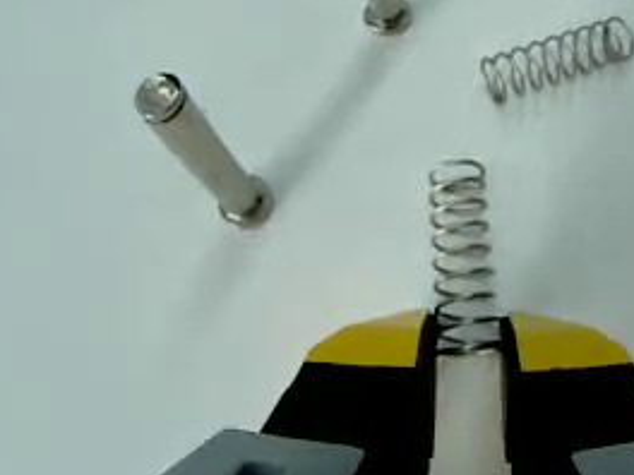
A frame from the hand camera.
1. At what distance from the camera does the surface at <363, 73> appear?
Estimated at 16.1 centimetres.
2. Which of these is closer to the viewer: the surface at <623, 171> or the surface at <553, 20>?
Looks like the surface at <623, 171>.
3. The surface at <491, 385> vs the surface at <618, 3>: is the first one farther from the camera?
No
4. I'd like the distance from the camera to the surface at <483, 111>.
Depth: 14.7 centimetres.
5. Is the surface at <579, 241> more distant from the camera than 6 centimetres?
Yes
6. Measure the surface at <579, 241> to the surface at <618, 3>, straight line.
~9.7 centimetres
